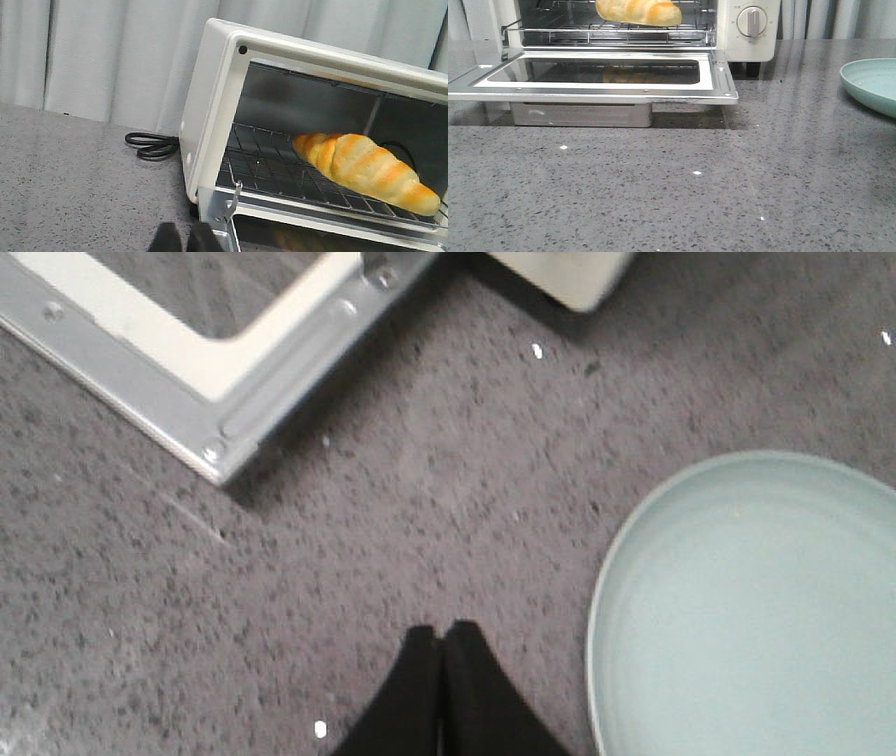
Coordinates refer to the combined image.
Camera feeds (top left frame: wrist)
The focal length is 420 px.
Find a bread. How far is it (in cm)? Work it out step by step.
Location: (366, 170)
Endpoints: (356, 192), (379, 146)
Size in pixels = √((379 - 356)² + (192 - 146)²) = 51 px
True size ≈ 5.5 cm
Distance from the camera = focal length × true size / size in pixels = 420 × 5.5 / 51 = 45.3 cm
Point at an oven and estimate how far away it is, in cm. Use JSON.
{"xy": [211, 107], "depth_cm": 40.3}
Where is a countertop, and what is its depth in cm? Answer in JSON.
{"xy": [24, 203], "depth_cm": 41.2}
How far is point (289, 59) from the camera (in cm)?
39.1
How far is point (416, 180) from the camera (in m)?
0.42
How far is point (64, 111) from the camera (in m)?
0.68
